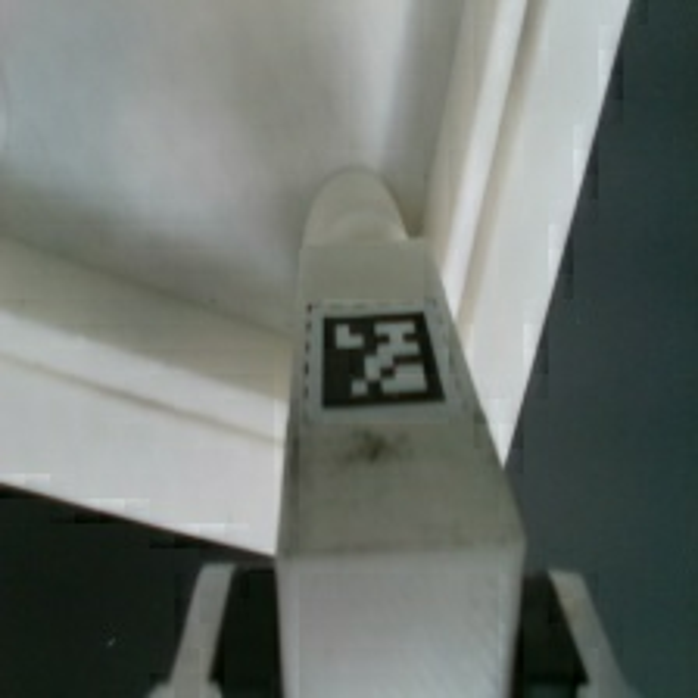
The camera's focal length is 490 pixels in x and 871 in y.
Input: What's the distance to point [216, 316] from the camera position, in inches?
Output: Depth: 6.0 in.
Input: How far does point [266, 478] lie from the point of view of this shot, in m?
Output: The depth is 0.140 m.
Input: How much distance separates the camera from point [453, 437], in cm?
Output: Close to 7.2 cm.
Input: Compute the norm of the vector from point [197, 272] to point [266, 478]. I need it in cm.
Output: 4.3 cm or so.
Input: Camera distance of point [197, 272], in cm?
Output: Around 15.2 cm.
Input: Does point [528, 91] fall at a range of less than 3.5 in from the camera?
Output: no
